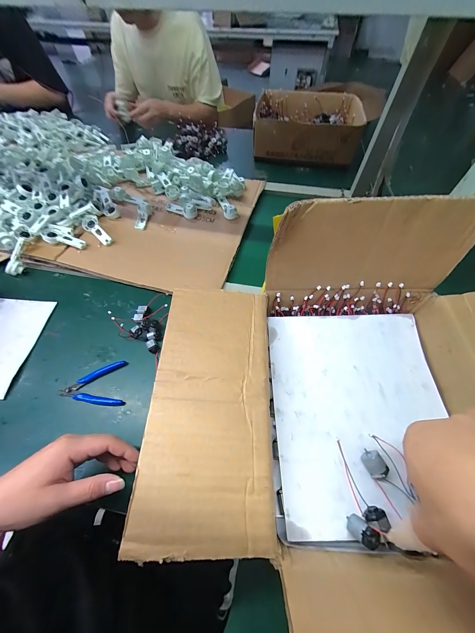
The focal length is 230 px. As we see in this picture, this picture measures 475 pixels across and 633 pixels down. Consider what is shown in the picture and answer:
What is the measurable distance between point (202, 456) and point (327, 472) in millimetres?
142

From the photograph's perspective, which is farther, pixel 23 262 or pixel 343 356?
pixel 23 262

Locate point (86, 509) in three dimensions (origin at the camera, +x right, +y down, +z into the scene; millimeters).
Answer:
(-264, 337, 408)

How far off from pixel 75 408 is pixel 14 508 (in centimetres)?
18.7

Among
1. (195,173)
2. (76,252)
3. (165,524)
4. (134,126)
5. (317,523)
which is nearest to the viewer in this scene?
(165,524)

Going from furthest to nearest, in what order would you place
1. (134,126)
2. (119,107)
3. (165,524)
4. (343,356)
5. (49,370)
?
(134,126)
(119,107)
(49,370)
(343,356)
(165,524)

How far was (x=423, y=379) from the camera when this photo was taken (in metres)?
0.30

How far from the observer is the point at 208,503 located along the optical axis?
19.3 centimetres

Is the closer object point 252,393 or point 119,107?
point 252,393

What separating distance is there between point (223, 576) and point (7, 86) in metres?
1.72

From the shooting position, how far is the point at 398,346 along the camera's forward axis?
1.070 feet

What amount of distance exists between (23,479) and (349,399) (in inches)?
14.94

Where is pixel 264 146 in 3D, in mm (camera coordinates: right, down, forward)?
(93, -588, 812)

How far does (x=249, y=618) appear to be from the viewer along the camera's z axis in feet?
2.49

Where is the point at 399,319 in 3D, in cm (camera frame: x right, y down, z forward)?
(23.5, 0.4, 34.0)

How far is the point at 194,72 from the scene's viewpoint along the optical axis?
37.48 inches

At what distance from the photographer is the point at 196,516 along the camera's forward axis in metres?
0.19

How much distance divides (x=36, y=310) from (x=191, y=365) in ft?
1.56

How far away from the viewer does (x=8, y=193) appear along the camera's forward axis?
0.59 m

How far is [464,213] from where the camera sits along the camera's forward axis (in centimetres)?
23.0

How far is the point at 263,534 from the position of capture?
19.0 centimetres

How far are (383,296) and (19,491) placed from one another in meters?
0.48

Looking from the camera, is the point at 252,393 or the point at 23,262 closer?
the point at 252,393
